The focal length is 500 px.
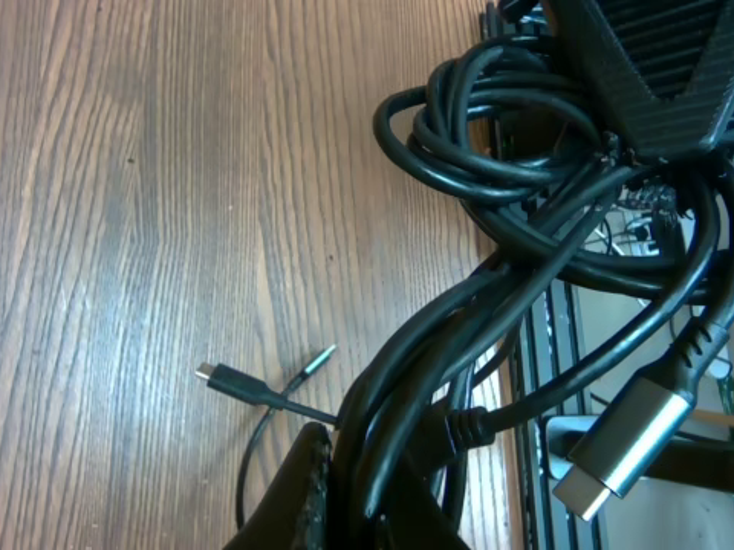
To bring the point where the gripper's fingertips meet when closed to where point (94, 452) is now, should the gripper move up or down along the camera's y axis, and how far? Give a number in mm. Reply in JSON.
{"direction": "down", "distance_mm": 82}

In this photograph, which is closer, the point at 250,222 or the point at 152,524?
the point at 152,524

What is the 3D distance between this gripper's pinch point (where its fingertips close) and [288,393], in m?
0.27

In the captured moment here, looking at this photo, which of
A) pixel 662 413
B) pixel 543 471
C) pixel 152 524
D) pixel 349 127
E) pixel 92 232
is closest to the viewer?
pixel 662 413

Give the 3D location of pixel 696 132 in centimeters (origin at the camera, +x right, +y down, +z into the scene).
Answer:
(7.3, -3.2, 11.0)

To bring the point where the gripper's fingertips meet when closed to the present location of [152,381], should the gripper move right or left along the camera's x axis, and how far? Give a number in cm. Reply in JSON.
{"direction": "left", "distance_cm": 14.4}

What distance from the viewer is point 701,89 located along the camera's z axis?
0.11 meters

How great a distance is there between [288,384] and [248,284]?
0.08m

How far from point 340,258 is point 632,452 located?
312 mm

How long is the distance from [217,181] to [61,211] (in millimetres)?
110

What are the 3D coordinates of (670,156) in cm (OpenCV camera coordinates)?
(6.8, -2.7, 11.3)

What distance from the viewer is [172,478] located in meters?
0.33

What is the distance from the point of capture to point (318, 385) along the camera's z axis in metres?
0.37

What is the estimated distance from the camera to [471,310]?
4.10 inches

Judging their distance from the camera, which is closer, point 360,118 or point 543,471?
point 543,471

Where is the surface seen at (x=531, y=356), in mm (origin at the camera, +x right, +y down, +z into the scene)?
(131, 65, 398)

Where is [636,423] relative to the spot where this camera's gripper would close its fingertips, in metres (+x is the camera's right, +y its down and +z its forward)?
(0.054, -0.005, 0.000)

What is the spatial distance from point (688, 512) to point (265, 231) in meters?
1.65

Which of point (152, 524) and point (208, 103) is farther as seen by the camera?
point (208, 103)

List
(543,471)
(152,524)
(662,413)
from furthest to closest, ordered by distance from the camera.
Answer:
(543,471) > (152,524) > (662,413)

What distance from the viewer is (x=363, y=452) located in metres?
0.08

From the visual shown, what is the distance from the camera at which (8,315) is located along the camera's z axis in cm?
32.1

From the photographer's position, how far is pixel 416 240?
415 millimetres

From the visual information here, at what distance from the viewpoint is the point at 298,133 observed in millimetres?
409

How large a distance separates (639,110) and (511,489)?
0.34 metres

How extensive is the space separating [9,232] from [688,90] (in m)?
0.39

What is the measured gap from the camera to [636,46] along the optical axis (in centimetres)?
12.6
